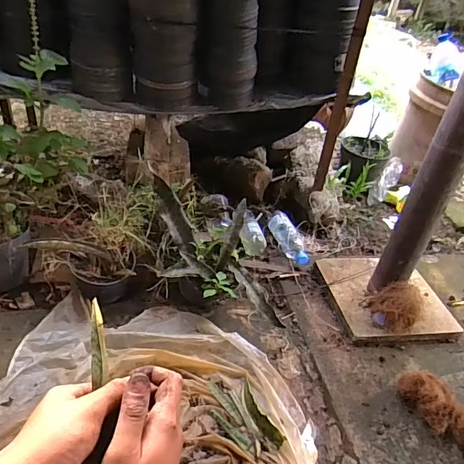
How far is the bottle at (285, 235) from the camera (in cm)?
129.0
